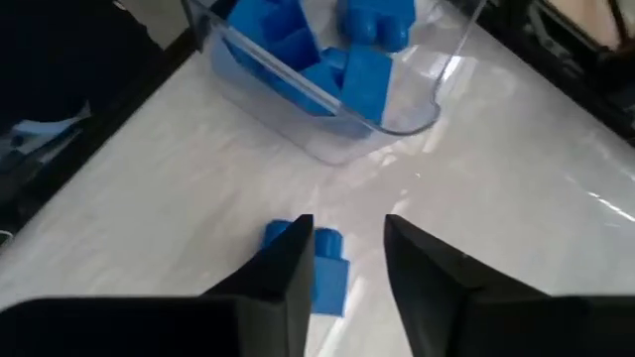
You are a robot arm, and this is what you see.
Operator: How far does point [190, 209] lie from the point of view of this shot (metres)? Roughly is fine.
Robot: 0.24 m
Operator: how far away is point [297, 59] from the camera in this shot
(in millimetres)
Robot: 229 mm
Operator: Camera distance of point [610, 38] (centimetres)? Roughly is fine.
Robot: 39 cm
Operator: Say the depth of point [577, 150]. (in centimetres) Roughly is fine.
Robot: 34 cm
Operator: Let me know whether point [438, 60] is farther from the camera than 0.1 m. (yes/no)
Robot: yes
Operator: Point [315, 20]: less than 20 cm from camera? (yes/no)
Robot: no
